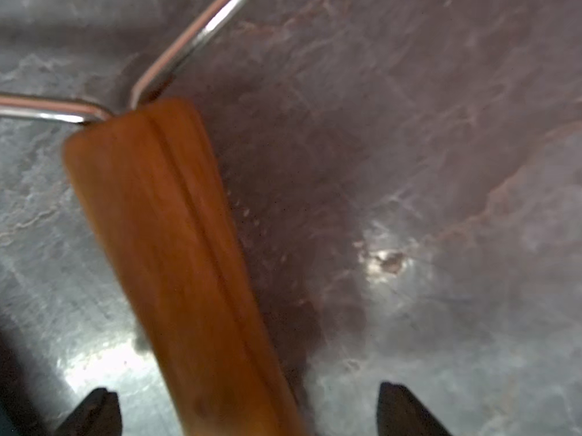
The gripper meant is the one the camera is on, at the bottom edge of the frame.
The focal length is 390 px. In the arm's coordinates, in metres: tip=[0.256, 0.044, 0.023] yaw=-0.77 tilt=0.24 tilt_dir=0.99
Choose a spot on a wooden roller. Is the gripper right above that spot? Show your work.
Wooden roller: pixel (175, 277)
Where the gripper would land: (245, 411)
Gap right in the image ≈ -0.012 m
Gap up in the image ≈ 0.040 m
Image right, in the arm's axes = (cos(yaw), sin(yaw)) = (cos(-0.77), sin(-0.77)) = (0.718, -0.696)
Image up, in the arm's axes = (-sin(yaw), cos(yaw)) = (0.696, 0.718)
Move = gap right * image right + gap up * image up = -0.012 * (0.718, -0.696) + 0.040 * (0.696, 0.718) = (0.019, 0.037) m
Target = tip + move = (0.256, 0.044) + (0.019, 0.037) = (0.275, 0.081) m
Distance to move = sqrt(0.019^2 + 0.037^2) = 0.042 m
Lined up (within 0.02 m)? 0.042 >= 0.02, so no
